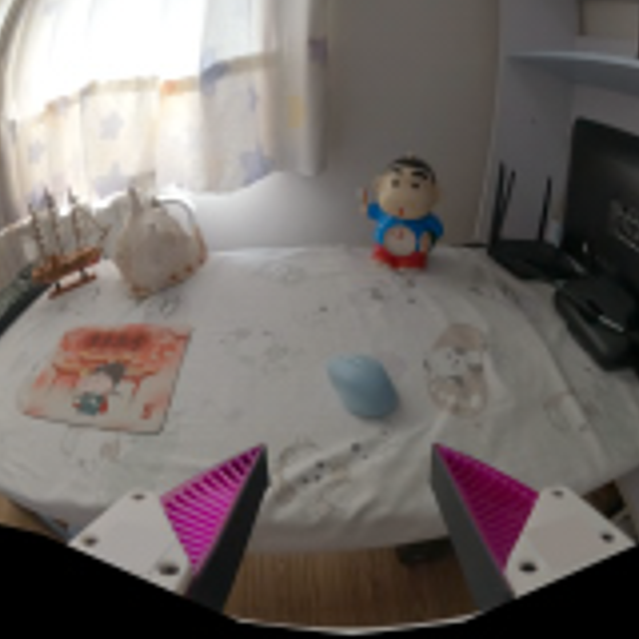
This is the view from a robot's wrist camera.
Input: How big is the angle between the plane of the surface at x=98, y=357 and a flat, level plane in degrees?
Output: 1 degree
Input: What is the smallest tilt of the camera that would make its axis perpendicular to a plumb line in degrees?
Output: 37 degrees
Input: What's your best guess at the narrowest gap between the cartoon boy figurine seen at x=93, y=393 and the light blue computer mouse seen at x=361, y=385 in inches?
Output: 11.3 inches
